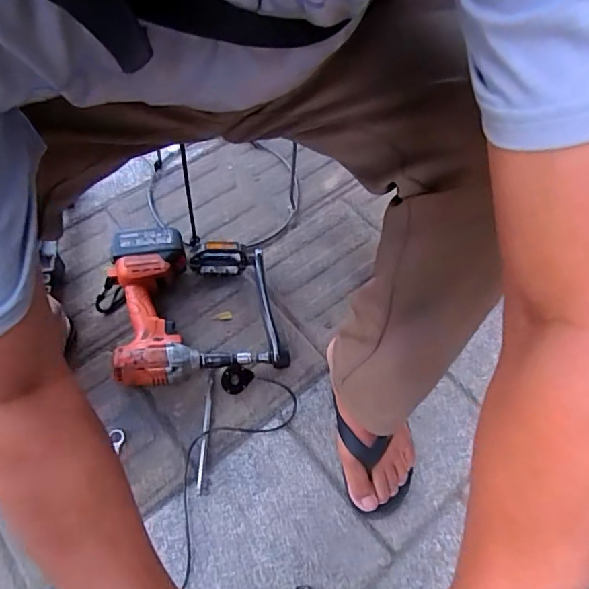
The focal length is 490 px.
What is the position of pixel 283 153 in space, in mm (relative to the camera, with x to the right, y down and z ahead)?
(-22, -279, 971)

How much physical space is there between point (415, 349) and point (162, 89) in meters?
0.39

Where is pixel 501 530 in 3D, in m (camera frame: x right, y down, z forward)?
(0.112, 0.128, 0.266)

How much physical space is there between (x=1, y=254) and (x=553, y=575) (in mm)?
353

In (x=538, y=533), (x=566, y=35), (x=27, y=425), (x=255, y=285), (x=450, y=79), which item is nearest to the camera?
(x=566, y=35)

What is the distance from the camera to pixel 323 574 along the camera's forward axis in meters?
0.63

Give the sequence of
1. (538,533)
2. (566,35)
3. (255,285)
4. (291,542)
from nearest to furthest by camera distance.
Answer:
(566,35)
(538,533)
(291,542)
(255,285)

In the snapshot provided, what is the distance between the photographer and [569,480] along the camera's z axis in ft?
0.76

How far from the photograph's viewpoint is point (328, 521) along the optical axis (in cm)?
66.5

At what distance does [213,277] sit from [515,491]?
0.65 meters

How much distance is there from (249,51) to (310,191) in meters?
0.64

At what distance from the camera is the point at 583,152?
191 mm

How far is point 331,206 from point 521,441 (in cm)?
72.3

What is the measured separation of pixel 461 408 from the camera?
751 millimetres

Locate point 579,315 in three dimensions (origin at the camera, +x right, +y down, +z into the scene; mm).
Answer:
(124, 9, 214)

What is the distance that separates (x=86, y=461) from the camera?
0.36 metres

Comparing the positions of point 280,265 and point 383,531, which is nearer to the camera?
point 383,531

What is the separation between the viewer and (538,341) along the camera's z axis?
9.23 inches

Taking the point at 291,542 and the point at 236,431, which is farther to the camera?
the point at 236,431

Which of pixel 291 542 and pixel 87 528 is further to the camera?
pixel 291 542

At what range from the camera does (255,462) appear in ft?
2.29

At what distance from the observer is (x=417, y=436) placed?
730 millimetres

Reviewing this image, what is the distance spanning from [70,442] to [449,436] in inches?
21.64
